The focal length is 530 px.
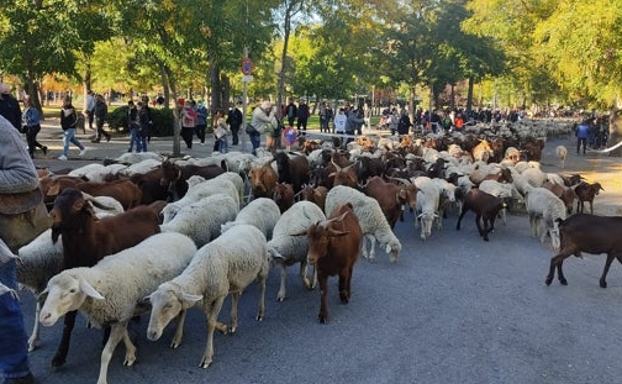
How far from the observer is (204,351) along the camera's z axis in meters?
5.02

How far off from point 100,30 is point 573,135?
41300 mm

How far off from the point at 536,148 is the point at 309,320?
1644 cm

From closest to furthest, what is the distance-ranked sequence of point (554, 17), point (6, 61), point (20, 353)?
point (20, 353), point (6, 61), point (554, 17)

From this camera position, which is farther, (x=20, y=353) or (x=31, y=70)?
(x=31, y=70)

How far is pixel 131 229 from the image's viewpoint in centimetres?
581

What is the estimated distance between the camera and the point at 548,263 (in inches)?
331

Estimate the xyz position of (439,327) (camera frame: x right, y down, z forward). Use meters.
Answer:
(1.40, 1.48, 5.73)

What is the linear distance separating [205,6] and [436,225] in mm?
9259

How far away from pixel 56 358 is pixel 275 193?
16.3 feet

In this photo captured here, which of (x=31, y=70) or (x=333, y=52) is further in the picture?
(x=333, y=52)

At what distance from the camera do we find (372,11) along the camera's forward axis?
102 feet

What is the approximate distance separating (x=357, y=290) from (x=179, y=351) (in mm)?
2605

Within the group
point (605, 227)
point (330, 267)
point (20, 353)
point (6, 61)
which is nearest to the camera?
point (20, 353)

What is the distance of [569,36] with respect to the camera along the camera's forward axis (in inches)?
605

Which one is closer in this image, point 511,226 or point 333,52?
point 511,226

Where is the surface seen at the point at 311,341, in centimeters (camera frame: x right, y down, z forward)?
(1, 150, 531)

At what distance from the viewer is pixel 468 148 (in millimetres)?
19338

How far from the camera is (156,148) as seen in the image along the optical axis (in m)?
20.3

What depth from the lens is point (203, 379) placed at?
448cm

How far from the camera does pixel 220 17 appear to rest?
15.6 m

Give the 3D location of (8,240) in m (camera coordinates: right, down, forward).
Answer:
(-2.06, 0.33, 3.61)

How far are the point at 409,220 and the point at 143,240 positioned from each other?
685 cm
